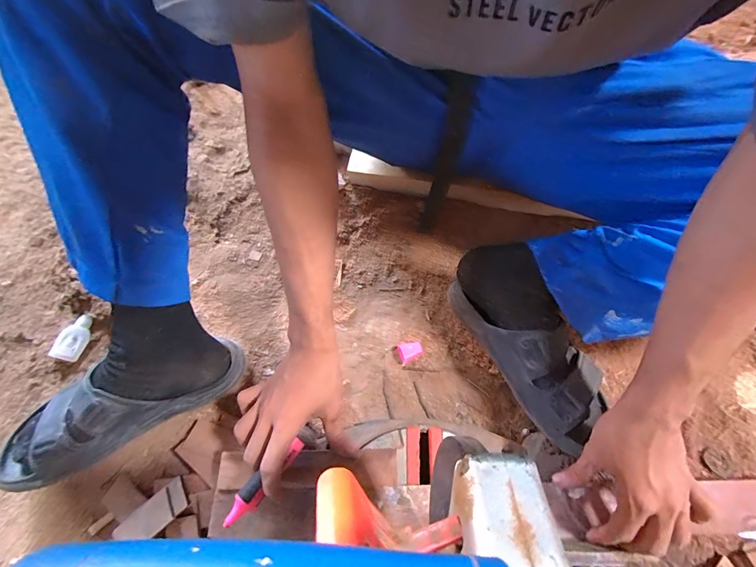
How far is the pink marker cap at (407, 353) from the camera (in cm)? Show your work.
Edge pixels: (397, 356), (422, 348)
Actual size: about 3.8 cm
Apparent size = sqrt((422 - 397)^2 + (356 - 348)^2) = 26 px
Focal length: about 350 px
Distance from the camera = focal length * actual size / apparent size = 350 * 3.8 / 26 = 51.2 cm
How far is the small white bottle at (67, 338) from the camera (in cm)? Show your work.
Edge pixels: (88, 314), (59, 361)
Actual size: about 7.8 cm
Apparent size = sqrt((88 - 59)^2 + (361 - 314)^2) = 55 px
Distance from the camera = focal length * actual size / apparent size = 350 * 7.8 / 55 = 49.6 cm
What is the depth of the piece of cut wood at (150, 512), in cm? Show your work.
Edge pixels: (113, 538), (182, 482)
Actual size: about 10.1 cm
Apparent size = sqrt((182 - 113)^2 + (538 - 482)^2) = 89 px
Distance from the camera = focal length * actual size / apparent size = 350 * 10.1 / 89 = 39.7 cm
